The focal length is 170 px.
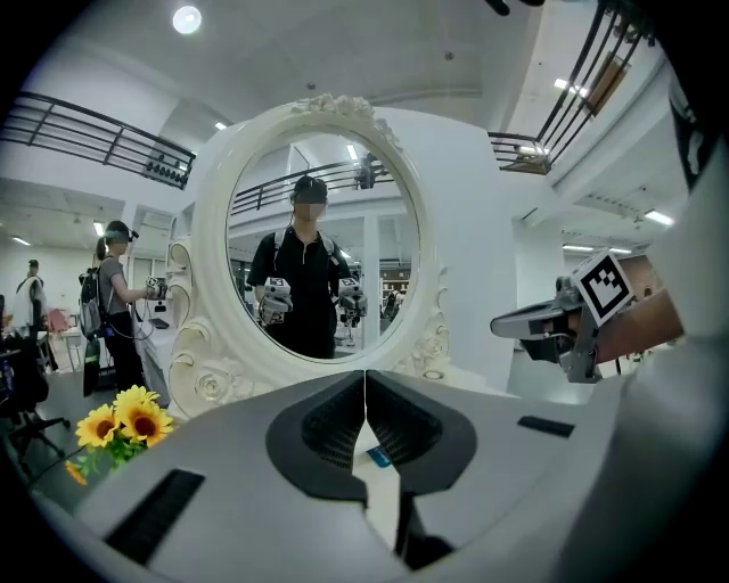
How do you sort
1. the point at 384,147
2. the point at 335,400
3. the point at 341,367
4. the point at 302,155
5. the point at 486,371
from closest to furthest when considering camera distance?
the point at 335,400 → the point at 341,367 → the point at 384,147 → the point at 486,371 → the point at 302,155

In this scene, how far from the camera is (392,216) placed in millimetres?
2749

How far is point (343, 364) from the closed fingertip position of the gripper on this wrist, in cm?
25.3

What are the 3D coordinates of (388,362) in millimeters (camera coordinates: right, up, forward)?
(56, -164, 363)

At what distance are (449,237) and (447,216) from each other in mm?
99

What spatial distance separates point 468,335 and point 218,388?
0.850 meters

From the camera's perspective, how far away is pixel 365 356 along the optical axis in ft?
1.196

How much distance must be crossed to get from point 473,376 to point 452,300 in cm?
35.1

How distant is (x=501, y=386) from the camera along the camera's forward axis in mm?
645

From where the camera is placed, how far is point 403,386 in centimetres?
8.4

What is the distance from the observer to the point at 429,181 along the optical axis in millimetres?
725

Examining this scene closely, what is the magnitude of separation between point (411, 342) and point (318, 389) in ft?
1.168

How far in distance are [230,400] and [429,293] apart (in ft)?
1.608

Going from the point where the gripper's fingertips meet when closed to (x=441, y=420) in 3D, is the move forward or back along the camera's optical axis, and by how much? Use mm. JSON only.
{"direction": "back", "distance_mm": 57}

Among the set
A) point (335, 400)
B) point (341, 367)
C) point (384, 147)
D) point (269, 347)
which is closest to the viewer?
point (335, 400)

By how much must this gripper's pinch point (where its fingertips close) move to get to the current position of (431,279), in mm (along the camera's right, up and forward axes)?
(173, 80, 336)

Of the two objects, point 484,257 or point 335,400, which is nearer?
point 335,400

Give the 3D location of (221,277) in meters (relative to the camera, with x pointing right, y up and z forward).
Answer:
(-0.216, 0.018, 0.217)

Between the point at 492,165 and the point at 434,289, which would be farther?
the point at 492,165

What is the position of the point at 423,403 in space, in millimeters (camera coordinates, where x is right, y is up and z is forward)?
(26, -51, 66)

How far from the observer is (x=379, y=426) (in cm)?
9.0

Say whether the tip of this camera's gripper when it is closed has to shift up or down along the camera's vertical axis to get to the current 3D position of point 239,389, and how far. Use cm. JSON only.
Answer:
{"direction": "down", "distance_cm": 11.8}

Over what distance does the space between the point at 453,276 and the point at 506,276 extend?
266 mm

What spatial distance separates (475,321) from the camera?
2.242 feet

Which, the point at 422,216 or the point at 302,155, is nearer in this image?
the point at 422,216

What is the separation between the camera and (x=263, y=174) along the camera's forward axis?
11.105ft

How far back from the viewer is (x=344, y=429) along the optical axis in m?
0.082
